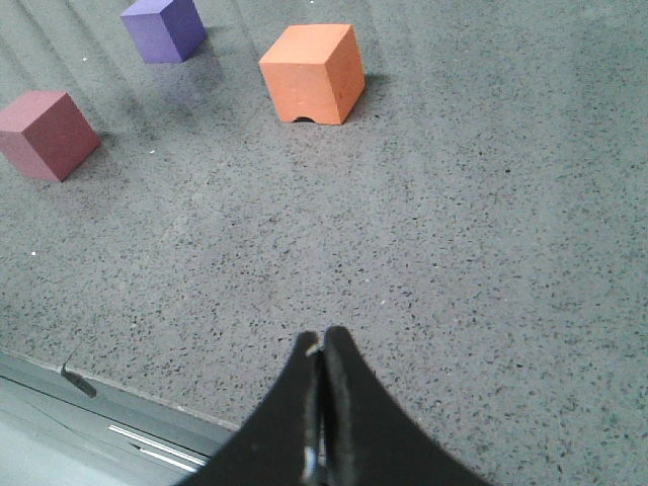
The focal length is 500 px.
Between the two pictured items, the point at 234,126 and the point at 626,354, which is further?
the point at 234,126

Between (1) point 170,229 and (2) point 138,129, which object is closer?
(1) point 170,229

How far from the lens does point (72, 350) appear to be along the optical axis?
0.33 metres

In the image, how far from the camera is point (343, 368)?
9.2cm

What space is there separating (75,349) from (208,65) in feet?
1.17

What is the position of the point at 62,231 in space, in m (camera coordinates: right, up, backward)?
(-0.217, 0.000, -0.421)

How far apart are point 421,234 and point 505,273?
59 millimetres

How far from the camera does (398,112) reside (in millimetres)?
420

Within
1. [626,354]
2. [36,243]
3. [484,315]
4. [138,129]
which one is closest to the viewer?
[626,354]

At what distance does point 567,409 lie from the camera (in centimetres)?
23.3

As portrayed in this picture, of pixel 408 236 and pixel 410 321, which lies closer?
pixel 410 321

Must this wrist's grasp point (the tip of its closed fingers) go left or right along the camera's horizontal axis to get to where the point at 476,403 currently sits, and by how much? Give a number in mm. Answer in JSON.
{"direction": "right", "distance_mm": 73}

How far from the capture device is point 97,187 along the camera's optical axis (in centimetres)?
45.3

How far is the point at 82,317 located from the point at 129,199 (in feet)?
0.39

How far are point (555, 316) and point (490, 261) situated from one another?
4.8 centimetres

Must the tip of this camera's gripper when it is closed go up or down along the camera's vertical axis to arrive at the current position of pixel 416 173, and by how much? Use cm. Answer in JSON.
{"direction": "up", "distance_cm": 7.4}

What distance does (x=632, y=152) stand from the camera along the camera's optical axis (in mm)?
328

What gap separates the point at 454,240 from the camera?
31.5 centimetres

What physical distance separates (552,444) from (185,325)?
21.6 centimetres

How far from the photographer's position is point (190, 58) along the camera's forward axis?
0.59 meters

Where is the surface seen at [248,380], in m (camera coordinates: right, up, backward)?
(-0.041, -0.084, -0.284)

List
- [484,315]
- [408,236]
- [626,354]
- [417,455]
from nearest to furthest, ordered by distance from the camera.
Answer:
[417,455], [626,354], [484,315], [408,236]

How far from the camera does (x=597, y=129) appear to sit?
35.0cm

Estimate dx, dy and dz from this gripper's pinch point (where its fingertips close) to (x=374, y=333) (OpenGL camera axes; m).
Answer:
(0.027, -0.026, -0.167)

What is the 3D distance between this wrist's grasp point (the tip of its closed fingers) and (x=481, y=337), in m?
0.17

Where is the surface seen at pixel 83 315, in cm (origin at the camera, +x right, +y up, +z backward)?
(-16.5, -5.8, -35.0)

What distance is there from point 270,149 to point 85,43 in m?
0.44
